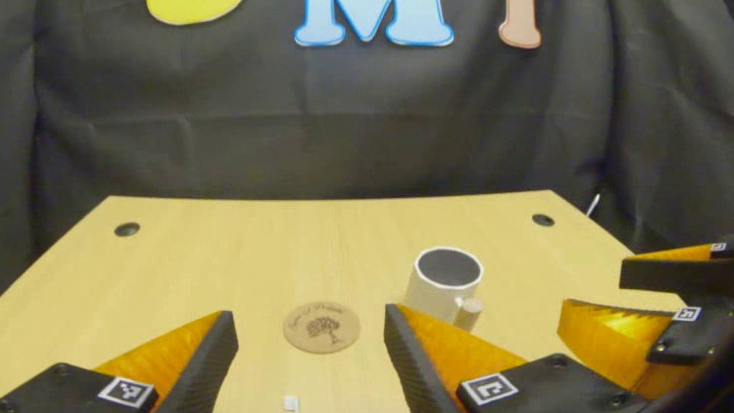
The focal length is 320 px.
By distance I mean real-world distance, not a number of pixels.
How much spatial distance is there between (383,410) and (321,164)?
0.54 meters

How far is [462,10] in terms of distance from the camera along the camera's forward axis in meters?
0.53

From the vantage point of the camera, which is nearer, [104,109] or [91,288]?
[91,288]

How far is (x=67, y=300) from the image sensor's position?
0.30 metres

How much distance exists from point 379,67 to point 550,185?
62.2 centimetres

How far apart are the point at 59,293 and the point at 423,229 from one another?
2.120 feet

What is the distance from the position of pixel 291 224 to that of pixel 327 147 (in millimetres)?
202

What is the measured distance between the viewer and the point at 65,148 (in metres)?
0.51

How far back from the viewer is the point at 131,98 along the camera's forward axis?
0.50 metres

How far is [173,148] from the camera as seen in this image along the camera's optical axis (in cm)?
57.5

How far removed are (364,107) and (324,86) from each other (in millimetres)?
94

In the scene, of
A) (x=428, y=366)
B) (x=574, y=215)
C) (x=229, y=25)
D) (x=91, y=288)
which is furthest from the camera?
(x=574, y=215)

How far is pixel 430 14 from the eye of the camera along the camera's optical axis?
0.53m

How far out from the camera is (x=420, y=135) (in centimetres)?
67.1

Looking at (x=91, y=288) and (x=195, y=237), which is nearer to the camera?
(x=91, y=288)

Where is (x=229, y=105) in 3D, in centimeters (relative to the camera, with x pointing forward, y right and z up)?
(55.9, -27.0, 22.8)

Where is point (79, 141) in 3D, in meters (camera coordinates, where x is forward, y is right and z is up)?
(0.510, -0.681, 0.160)

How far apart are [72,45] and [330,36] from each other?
2.028ft

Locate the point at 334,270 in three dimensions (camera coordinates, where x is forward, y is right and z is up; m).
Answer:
(0.466, -0.046, -0.110)

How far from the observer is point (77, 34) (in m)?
0.38

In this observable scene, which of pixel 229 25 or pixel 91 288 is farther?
pixel 229 25

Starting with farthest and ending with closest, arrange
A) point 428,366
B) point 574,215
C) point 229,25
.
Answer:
point 574,215 > point 229,25 > point 428,366

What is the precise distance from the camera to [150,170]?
0.59 metres
